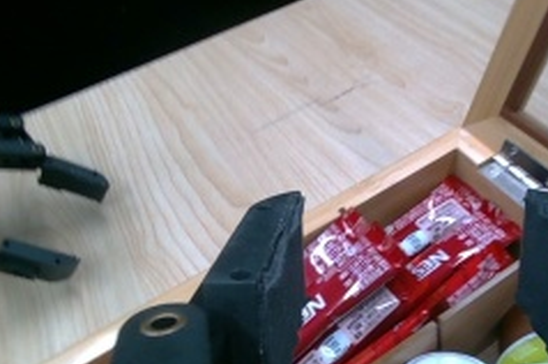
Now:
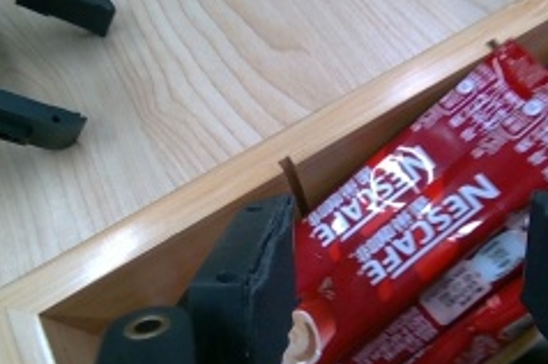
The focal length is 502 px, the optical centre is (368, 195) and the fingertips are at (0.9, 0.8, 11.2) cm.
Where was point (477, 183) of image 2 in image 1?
[316, 299]
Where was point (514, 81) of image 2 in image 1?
[349, 235]
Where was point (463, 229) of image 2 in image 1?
[307, 328]
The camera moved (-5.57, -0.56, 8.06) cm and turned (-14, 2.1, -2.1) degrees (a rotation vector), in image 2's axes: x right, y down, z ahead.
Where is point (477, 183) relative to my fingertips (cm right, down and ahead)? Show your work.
In image 1: (316, 299)
Lens distortion: small
With the camera's turn undone = (316, 299) rotated by (14, -2.1, 2.1) degrees = (297, 173)
Parallax in x = 297 − 477 = -180 px
Pixels from centre = 297 − 368 = -71 px
Depth = (focal length × move right − pixels from centre × move ahead) ÷ parallax = (502 × (-5.57) − (-71) × 8.06) ÷ (-180) = (-2796.14 − (-572.26)) ÷ (-180) = -2223.88 ÷ (-180) = 12.4 cm
Right of the camera = (x − centre x) × depth ÷ focal length = (477 − 368) × 12.4 ÷ 502 = 2.7 cm
Down from the camera = (y − centre y) × depth ÷ focal length = (183 − 195) × 12.4 ÷ 502 = -0.3 cm
Offset = (right, down, depth) − fingertips = (2.7, -0.3, 12.4) − (0.9, 0.8, 11.2) = (1.8, -1.1, 1.2) cm
Is that point where the fingertips would close? maybe
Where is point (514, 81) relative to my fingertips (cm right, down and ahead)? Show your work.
In image 1: (349, 235)
Lens distortion: small
With the camera's turn undone = (349, 235) rotated by (14, -2.1, 2.1) degrees = (331, 110)
Parallax in x = 331 − 514 = -183 px
Pixels from centre = 331 − 368 = -37 px
Depth = (focal length × move right − pixels from centre × move ahead) ÷ parallax = (502 × (-5.57) − (-37) × 8.06) ÷ (-183) = (-2796.14 − (-298.22)) ÷ (-183) = -2497.92 ÷ (-183) = 13.6 cm
Right of the camera = (x − centre x) × depth ÷ focal length = (514 − 368) × 13.6 ÷ 502 = 4.0 cm
Down from the camera = (y − centre y) × depth ÷ focal length = (81 − 195) × 13.6 ÷ 502 = -3.1 cm
Offset = (right, down, depth) − fingertips = (4.0, -3.1, 13.6) − (0.9, 0.8, 11.2) = (3.1, -3.9, 2.4) cm
Is that point where the fingertips would close? no
